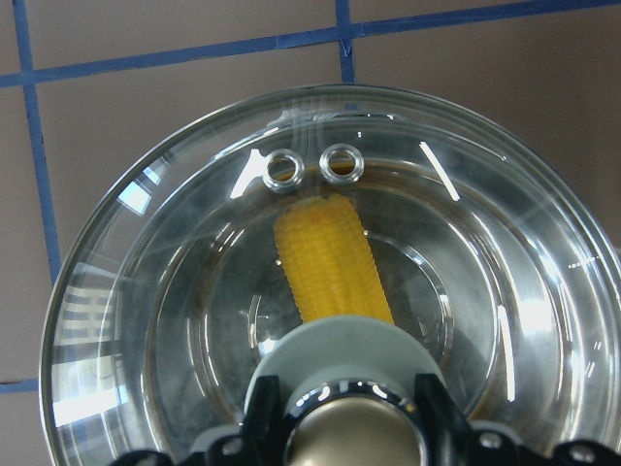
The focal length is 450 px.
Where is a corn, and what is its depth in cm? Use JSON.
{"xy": [325, 261], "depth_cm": 23.9}
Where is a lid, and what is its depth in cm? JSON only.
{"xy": [146, 291], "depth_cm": 21.6}
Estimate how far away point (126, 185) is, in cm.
19.0
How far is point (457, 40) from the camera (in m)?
0.322
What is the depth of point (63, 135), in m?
0.341
